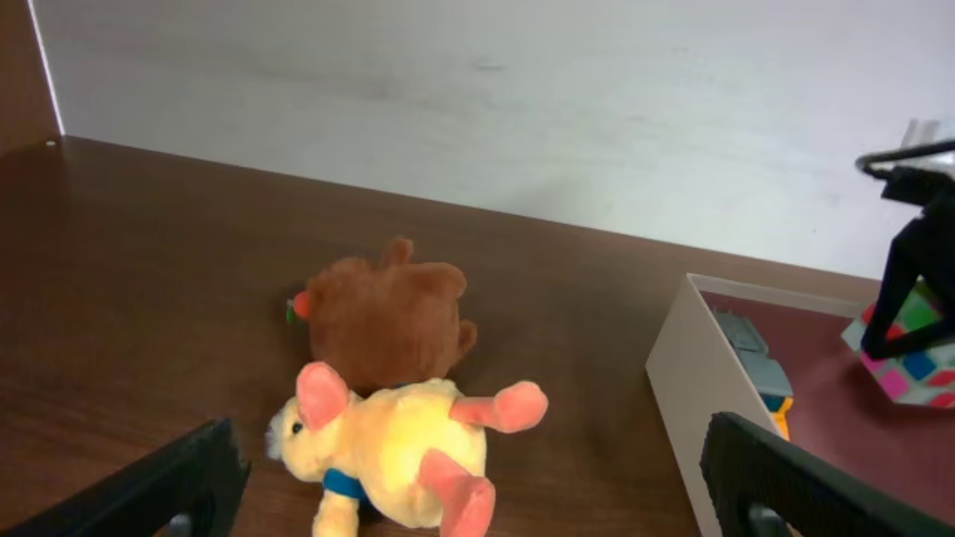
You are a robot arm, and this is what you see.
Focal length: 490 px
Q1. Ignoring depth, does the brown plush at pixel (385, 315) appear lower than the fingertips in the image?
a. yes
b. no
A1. b.

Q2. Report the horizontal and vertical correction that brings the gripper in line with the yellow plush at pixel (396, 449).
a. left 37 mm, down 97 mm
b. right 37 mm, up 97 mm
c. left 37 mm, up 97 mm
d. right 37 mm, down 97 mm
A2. a.

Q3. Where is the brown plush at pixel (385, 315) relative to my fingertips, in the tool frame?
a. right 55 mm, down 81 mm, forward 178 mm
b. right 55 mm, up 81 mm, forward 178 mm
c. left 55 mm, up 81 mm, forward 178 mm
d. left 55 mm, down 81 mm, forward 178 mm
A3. d.

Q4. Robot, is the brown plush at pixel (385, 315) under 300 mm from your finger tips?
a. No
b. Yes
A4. b.

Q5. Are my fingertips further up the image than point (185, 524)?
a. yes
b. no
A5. a.

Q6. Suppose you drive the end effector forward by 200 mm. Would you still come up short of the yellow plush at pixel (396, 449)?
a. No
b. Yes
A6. a.

